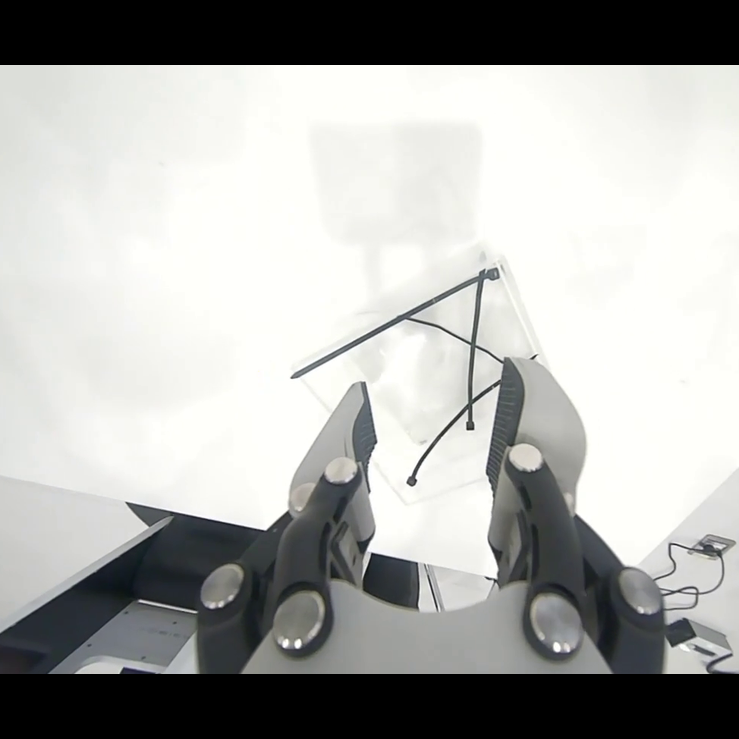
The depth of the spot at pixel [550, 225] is 130 millimetres.
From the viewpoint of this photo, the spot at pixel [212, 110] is 145 millimetres away.
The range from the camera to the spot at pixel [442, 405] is 185 millimetres.
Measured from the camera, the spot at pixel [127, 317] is 203 millimetres away.
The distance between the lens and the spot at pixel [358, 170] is 141 millimetres.
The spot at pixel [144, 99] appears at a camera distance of 149 millimetres.
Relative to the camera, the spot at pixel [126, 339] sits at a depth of 210 millimetres.
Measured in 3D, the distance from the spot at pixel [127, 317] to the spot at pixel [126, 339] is 14 millimetres.
